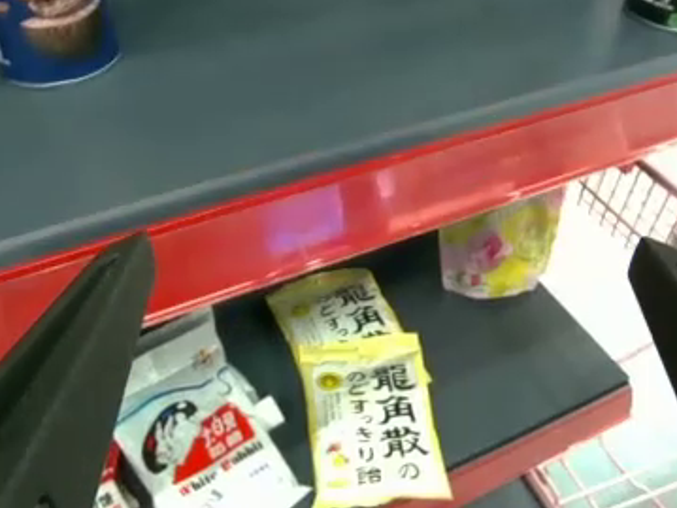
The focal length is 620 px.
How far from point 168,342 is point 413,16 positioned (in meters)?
0.42

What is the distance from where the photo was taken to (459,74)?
0.33m

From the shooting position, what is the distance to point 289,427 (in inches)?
25.19

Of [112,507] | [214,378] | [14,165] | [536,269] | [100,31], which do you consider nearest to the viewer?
[14,165]

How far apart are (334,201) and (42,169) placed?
0.13 metres

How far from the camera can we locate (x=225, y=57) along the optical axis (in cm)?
35.2

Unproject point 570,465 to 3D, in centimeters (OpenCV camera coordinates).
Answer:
(44.1, 40.2, 114.9)

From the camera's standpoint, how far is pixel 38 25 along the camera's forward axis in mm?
318

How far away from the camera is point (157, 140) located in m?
0.29

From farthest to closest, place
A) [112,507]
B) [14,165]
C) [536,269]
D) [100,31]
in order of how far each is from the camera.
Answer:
[536,269]
[112,507]
[100,31]
[14,165]

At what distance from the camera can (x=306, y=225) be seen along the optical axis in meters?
0.28

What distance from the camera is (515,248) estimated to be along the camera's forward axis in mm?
739

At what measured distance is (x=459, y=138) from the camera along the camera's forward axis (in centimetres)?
29.4

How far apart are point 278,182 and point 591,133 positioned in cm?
16.8

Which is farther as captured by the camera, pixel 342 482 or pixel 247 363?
pixel 247 363

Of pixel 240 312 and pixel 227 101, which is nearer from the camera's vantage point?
pixel 227 101

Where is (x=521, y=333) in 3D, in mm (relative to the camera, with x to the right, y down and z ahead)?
(219, 96, 733)

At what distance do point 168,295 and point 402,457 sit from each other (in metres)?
0.40

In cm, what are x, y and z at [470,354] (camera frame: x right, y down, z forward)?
(15.4, 11.7, 71.4)

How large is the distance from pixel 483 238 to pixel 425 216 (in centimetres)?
44.8

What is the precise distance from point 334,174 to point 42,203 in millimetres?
125

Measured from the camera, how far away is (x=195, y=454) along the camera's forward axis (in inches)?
23.05

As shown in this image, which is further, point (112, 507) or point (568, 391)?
point (568, 391)
